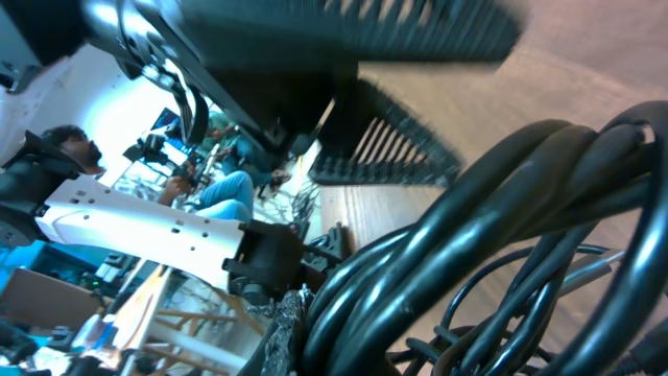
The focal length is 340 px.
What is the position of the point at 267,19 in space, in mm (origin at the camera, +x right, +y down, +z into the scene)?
(-14, -37, 75)

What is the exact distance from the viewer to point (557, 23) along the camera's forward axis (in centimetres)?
44.1

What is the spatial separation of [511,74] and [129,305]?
6.706ft

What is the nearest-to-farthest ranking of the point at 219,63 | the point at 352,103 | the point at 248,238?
the point at 219,63
the point at 352,103
the point at 248,238

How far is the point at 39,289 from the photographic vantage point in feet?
8.88

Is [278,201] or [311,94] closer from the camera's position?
[311,94]

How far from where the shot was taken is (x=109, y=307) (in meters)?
2.44

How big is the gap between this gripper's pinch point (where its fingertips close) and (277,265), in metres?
0.27

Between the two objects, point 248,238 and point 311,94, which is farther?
point 248,238

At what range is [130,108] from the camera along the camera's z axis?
333.2 centimetres

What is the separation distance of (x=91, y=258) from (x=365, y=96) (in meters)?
4.45

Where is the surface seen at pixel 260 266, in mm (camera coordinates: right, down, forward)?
(-72, 82, 344)

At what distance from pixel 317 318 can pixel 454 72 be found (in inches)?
23.27

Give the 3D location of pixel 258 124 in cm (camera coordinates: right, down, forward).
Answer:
(-2.8, -2.4, 13.2)

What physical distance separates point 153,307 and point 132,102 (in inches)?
104.82

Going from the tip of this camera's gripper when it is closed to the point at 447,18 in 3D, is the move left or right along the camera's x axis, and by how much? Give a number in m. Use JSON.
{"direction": "right", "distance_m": 0.026}

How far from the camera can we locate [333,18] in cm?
7.6

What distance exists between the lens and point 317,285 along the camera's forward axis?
1.295ft

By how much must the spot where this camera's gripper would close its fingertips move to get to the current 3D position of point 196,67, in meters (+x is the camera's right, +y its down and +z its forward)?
(-0.042, -0.072, 0.012)

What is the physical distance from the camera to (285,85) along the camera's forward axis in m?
0.14

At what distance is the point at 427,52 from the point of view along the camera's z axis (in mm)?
76

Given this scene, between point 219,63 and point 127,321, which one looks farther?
point 127,321

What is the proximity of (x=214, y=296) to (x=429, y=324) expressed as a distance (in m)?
3.04

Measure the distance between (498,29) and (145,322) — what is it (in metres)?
1.61

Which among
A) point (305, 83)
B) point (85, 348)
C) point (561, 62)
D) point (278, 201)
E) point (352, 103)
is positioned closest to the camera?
point (305, 83)

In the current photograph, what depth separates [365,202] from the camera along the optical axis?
562 mm

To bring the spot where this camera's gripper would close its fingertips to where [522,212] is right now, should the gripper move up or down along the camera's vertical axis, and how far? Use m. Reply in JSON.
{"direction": "up", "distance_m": 0.031}
